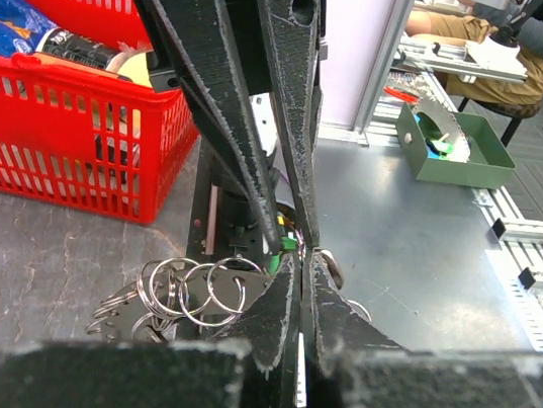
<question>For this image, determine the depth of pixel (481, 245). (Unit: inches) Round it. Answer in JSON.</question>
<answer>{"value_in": 29}</answer>
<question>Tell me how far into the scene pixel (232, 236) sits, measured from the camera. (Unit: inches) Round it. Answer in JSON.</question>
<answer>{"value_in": 25}</answer>
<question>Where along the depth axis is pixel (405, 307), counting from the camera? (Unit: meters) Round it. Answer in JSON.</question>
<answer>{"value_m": 0.61}</answer>
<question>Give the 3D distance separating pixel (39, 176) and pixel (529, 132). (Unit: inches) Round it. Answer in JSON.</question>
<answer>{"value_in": 122}</answer>
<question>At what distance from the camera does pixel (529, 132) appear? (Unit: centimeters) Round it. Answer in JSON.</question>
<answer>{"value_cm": 286}</answer>
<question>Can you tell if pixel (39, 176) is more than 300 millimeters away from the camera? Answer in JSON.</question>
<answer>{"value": true}</answer>
